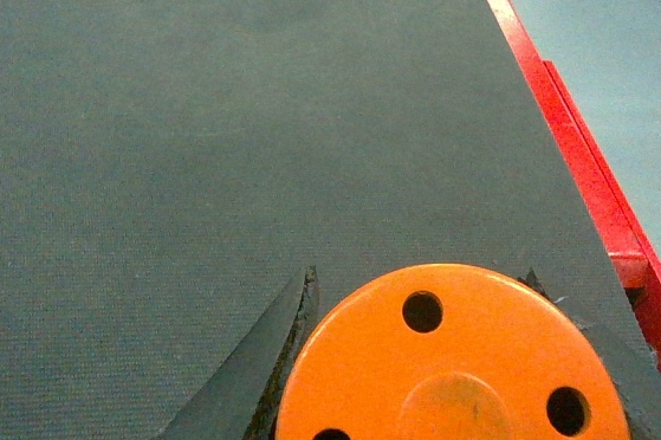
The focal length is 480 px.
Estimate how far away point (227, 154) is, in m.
0.33
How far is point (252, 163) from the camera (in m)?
0.33
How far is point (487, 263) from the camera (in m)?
0.29
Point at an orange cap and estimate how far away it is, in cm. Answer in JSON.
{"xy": [452, 364], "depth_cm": 6.5}
